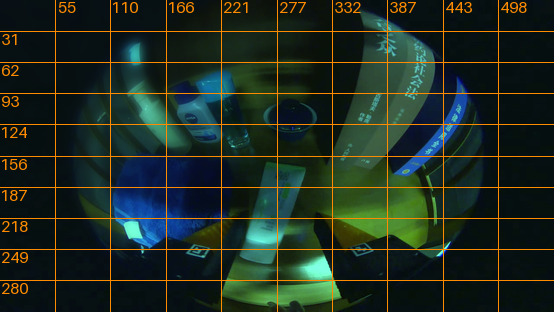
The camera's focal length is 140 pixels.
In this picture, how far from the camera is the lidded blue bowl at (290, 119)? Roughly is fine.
7 inches

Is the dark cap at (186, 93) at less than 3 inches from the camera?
no

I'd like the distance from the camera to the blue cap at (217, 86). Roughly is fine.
5 inches

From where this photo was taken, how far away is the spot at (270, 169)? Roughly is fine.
8 inches

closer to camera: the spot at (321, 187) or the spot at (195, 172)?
the spot at (195, 172)

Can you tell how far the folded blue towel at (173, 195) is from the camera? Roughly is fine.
4 inches

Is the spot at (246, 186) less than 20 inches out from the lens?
yes

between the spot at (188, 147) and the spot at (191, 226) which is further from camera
the spot at (188, 147)

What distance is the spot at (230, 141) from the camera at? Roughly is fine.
8 inches

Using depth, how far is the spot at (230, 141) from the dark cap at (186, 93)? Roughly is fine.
4 inches

